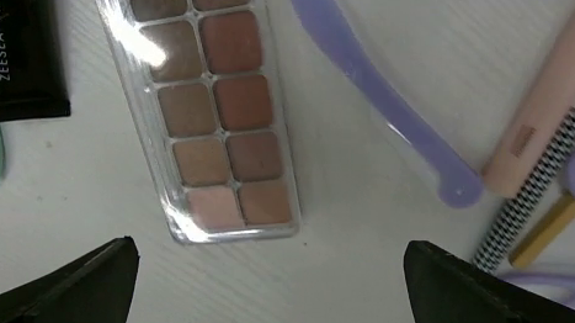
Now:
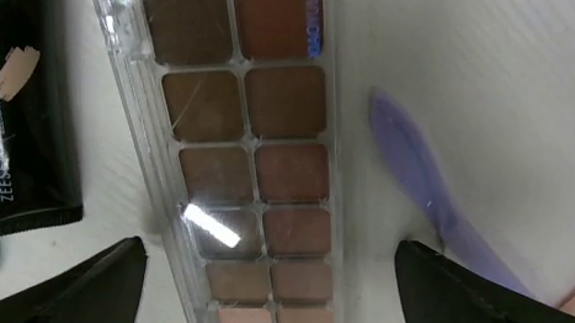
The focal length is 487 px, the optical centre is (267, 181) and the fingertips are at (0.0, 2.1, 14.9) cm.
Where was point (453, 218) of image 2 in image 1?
[373, 79]
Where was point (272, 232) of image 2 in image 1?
[223, 105]
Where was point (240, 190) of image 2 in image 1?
[191, 63]
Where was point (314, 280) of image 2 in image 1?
[265, 153]
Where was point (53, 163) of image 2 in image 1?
[42, 49]
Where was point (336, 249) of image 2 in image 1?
[279, 118]
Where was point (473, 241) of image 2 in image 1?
[395, 101]
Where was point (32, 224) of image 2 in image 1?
[29, 114]
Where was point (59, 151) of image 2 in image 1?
[47, 38]
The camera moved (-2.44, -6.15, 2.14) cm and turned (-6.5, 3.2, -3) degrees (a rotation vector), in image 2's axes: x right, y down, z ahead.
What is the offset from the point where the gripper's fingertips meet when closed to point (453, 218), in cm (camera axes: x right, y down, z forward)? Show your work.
In image 1: (373, 79)
Lens distortion: small
Without the rotation = (373, 79) rotated by (6.5, -3.2, 3) degrees = (354, 26)
Parallax in y = 26 - 218 = -192 px
Pixels from centre = 26 - 181 = -155 px
Depth = (focal length * move down - pixels from centre * move ahead) / parallax = (487 * (-6.15) - (-155) * 2.14) / (-192) = (-2995.05 - (-331.7)) / (-192) = -2663.35 / (-192) = 13.9 cm
Right of the camera = (x - centre x) * depth / focal length = (453 - 267) * 13.9 / 487 = 5.3 cm
Down from the camera = (y - centre y) * depth / focal length = (218 - 181) * 13.9 / 487 = 1.1 cm
From the fingertips = (right, down, depth) - fingertips = (5.3, 1.1, 13.9) - (0.0, 2.1, 14.9) = (5.3, -1.0, -1.0) cm
Would the fingertips close on that exact spot? no
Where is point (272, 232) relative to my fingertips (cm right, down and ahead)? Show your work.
In image 1: (223, 105)
Lens distortion: small
Without the rotation = (223, 105) rotated by (6.5, -3.2, 3) degrees = (200, 43)
Parallax in y = 43 - 232 = -189 px
Pixels from centre = 43 - 181 = -138 px
Depth = (focal length * move down - pixels from centre * move ahead) / parallax = (487 * (-6.15) - (-138) * 2.14) / (-189) = (-2995.05 - (-295.32)) / (-189) = -2699.73 / (-189) = 14.3 cm
Right of the camera = (x - centre x) * depth / focal length = (272 - 267) * 14.3 / 487 = 0.1 cm
Down from the camera = (y - centre y) * depth / focal length = (232 - 181) * 14.3 / 487 = 1.5 cm
From the fingertips = (right, down, depth) - fingertips = (0.1, 1.5, 14.3) - (0.0, 2.1, 14.9) = (0.1, -0.6, -0.6) cm
Would the fingertips close on that exact spot? yes
